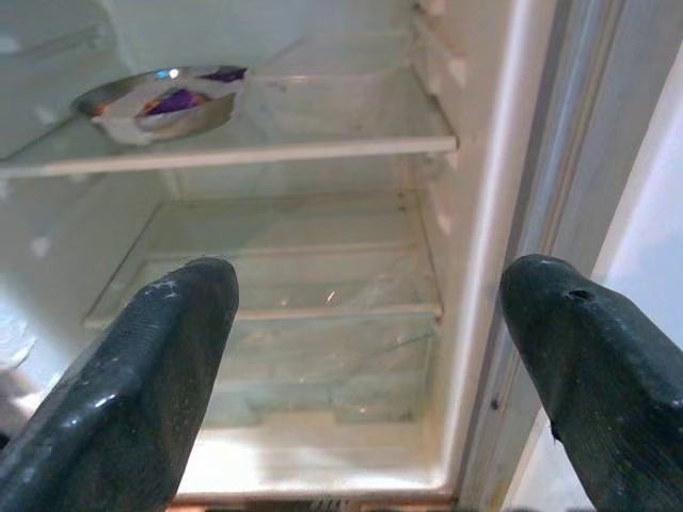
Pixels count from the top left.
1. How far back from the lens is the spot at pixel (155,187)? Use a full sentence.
From the lens, the spot at pixel (155,187) is about 63.0 cm away.
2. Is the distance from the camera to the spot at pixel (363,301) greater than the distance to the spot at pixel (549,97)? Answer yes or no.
Yes
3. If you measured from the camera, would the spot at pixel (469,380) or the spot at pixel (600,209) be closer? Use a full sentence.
Of the spot at pixel (469,380) and the spot at pixel (600,209), nearest the camera position is the spot at pixel (600,209).
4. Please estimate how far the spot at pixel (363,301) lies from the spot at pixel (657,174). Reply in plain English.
Straight-line distance, the spot at pixel (363,301) to the spot at pixel (657,174): 32.2 cm.
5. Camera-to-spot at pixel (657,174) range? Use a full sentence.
In camera coordinates, the spot at pixel (657,174) has a depth of 16.6 cm.
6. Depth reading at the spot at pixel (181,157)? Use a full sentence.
From where the picture was taken, the spot at pixel (181,157) is about 34.5 cm away.
